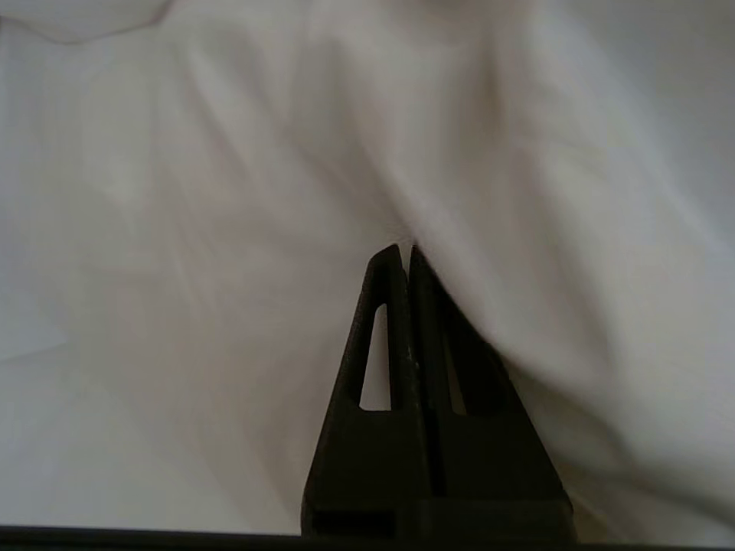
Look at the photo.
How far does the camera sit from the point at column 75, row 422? The camera is 279mm from the point at column 75, row 422.
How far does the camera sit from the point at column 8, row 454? The camera is 266mm from the point at column 8, row 454.
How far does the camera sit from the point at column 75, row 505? The camera is 257mm from the point at column 75, row 505.
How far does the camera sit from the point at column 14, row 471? The camera is 262mm from the point at column 14, row 471.
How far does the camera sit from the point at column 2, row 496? The camera is 255mm from the point at column 2, row 496.
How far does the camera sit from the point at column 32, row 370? The camera is 291mm from the point at column 32, row 370.
